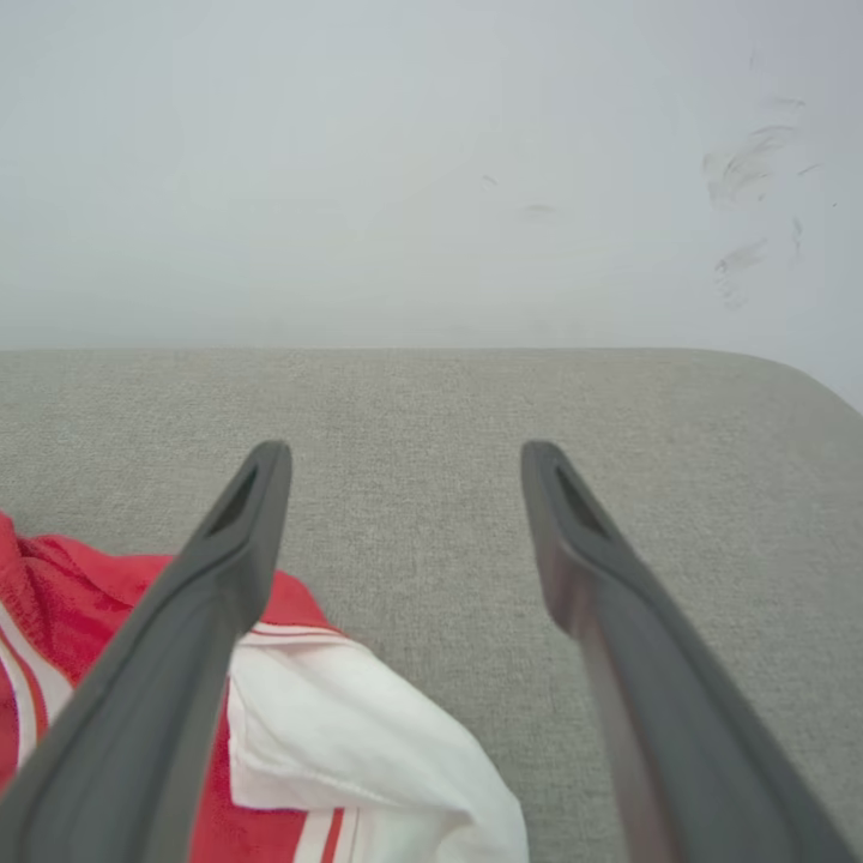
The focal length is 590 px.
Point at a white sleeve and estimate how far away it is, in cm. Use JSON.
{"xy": [341, 744], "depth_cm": 17.2}
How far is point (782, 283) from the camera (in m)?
0.598
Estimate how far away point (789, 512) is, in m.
0.309
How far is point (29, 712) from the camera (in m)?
0.171
